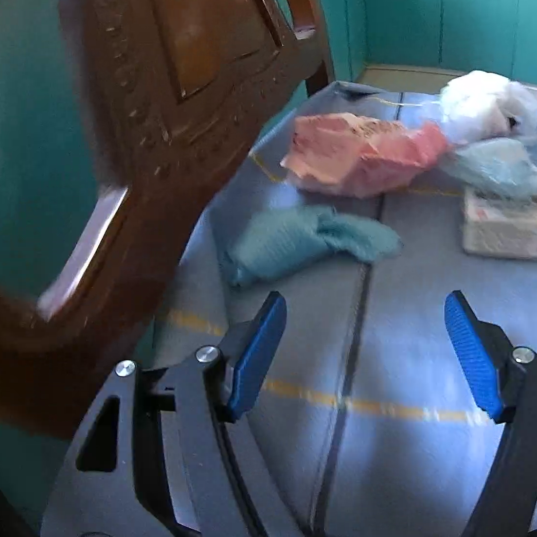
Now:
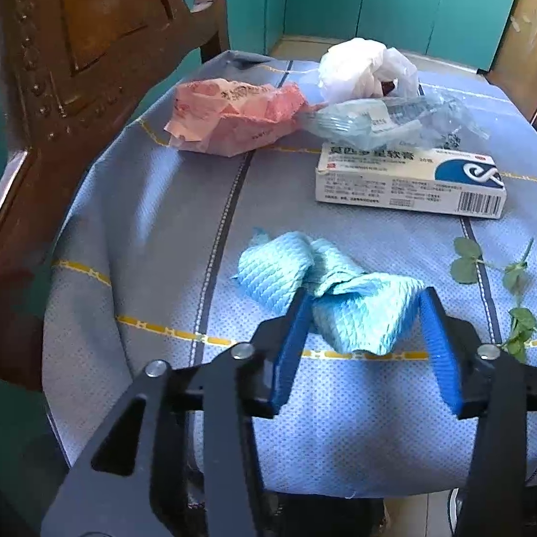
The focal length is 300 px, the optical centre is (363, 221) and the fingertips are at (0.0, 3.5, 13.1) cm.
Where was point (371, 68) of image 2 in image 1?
[497, 104]
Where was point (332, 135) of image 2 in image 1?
[477, 180]
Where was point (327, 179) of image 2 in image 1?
[478, 229]
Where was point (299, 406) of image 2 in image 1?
[450, 473]
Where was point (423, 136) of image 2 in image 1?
out of view
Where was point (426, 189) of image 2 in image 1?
out of view
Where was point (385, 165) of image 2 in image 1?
[532, 212]
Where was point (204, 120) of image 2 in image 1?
[333, 158]
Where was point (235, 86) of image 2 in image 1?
[364, 122]
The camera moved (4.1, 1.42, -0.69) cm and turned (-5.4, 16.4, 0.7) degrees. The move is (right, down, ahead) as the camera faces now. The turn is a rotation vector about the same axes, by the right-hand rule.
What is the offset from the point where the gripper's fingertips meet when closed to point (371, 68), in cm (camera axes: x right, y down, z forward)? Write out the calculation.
Same point in image 1: (497, 104)
Lens distortion: too large to triangulate
Estimated depth ≈ 24.8 cm
Right of the camera ≈ 0.7 cm
Down from the camera ≈ -13.9 cm
From the fingertips = (right, down, depth) − fingertips = (0.7, -13.9, 24.8) − (0.0, 3.5, 13.1) = (0.7, -17.4, 11.7) cm
If I closed now, would that point be between the fingertips? no
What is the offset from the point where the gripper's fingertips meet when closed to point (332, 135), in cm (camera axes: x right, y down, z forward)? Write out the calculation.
Same point in image 1: (477, 180)
Lens distortion: too large to triangulate
Estimated depth ≈ 18.8 cm
Right of the camera = (x − centre x) × depth / focal length = (332 − 363) × 18.8 / 300 = -1.9 cm
Down from the camera = (y − centre y) × depth / focal length = (135 − 221) × 18.8 / 300 = -5.4 cm
From the fingertips = (right, down, depth) − fingertips = (-1.9, -5.4, 18.8) − (0.0, 3.5, 13.1) = (-1.9, -8.9, 5.7) cm
If I closed now, would that point be between the fingertips? no
